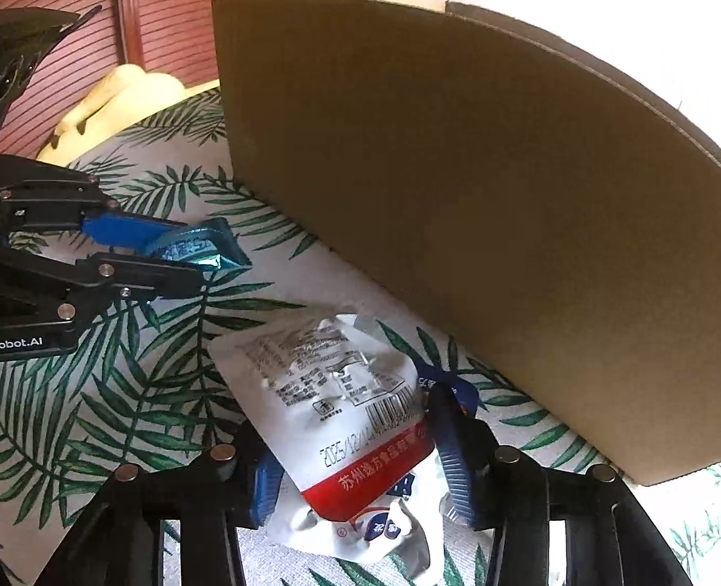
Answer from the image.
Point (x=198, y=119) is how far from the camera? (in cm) Roughly 26.0 cm
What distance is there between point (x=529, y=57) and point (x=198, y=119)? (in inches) Roughly 11.8 in
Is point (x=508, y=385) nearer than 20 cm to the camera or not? Yes
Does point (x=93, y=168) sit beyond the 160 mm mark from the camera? Yes
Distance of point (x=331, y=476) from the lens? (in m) Roughly 0.082 m
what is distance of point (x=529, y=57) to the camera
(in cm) Roughly 5.4 cm
